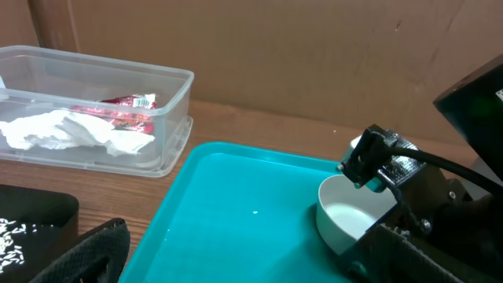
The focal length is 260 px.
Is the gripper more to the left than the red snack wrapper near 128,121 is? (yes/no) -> No
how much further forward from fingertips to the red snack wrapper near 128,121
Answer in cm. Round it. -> 23 cm
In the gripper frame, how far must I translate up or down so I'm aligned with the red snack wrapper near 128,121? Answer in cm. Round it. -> 4 cm down
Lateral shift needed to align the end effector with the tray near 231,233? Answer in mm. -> 24 mm left
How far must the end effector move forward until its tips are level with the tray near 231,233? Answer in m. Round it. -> 0.15 m
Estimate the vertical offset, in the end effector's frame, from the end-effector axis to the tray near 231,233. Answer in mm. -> 152 mm down
